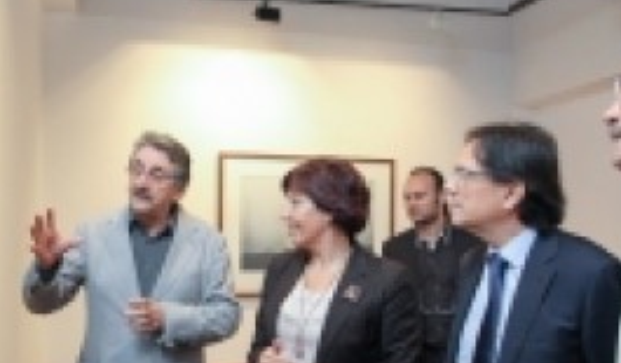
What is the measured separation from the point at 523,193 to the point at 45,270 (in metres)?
1.37

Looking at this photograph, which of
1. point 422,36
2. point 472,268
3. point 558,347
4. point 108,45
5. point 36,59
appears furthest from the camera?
point 422,36

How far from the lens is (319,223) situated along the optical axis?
1.99 metres

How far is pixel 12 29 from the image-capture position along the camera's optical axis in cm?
416

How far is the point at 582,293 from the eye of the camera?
1.56 meters

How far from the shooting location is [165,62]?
6.78m

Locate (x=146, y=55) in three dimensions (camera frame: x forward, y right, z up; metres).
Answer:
(6.73, -1.63, 1.23)

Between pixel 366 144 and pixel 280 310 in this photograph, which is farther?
pixel 366 144

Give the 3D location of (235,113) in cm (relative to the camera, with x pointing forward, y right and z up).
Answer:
(697, -78, 67)

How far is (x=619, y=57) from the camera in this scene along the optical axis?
6.51 meters

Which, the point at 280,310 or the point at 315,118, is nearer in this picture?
the point at 280,310

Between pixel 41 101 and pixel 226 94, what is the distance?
180 cm

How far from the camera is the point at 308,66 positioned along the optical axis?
731cm

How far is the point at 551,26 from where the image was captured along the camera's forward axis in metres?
7.50

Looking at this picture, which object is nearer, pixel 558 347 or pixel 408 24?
pixel 558 347

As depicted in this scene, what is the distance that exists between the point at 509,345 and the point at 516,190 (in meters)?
0.37

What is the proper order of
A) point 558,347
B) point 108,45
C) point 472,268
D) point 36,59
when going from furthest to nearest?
point 108,45, point 36,59, point 472,268, point 558,347

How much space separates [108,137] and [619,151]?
18.8 ft

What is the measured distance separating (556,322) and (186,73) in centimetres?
576

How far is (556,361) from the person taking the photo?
1534 millimetres

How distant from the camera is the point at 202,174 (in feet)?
22.4

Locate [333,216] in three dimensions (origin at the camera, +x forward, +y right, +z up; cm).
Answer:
(199, 6, -11)

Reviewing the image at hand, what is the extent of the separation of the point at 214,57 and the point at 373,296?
17.9 feet
